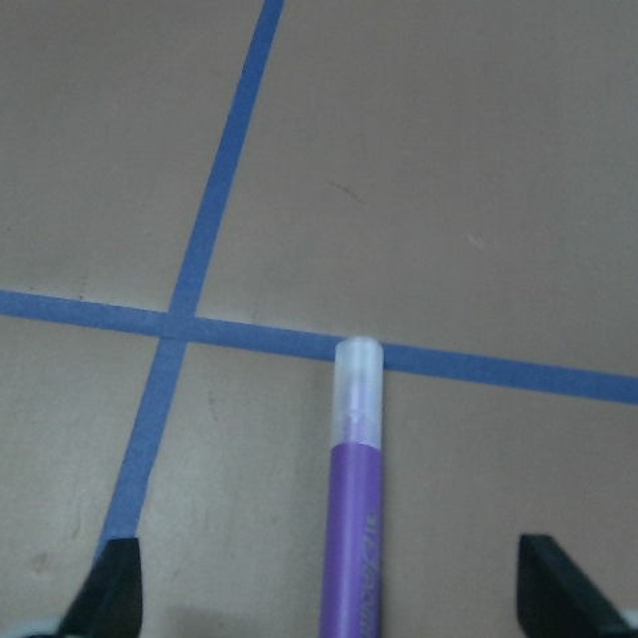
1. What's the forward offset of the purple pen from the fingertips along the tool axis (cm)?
roughly 1.0 centimeters
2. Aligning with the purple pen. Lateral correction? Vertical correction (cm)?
right by 0.7 centimeters and up by 0.2 centimeters
